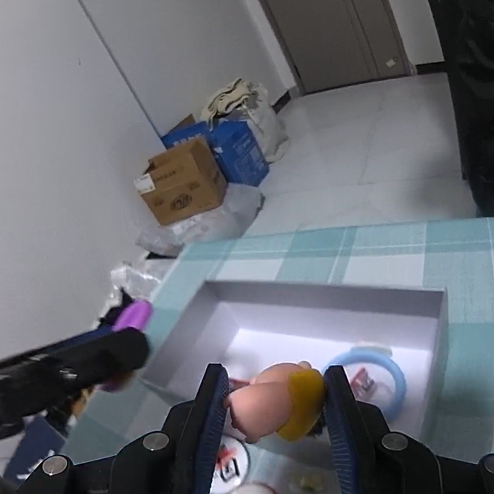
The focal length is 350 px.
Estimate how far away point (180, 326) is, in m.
0.251
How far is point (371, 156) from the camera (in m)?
1.312
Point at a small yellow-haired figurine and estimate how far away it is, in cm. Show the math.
Position in the image: (285, 400)
Opposite edges: (241, 432), (321, 376)
Size in the image = sqrt((321 - 241)^2 + (432 - 376)^2) = 98 px
True size: about 3.3 cm
Distance = focal length * true size / size in the image = 350 * 3.3 / 98 = 11.8 cm
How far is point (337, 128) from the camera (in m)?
1.642
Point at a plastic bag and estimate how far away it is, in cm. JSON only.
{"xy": [226, 222], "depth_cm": 116.7}
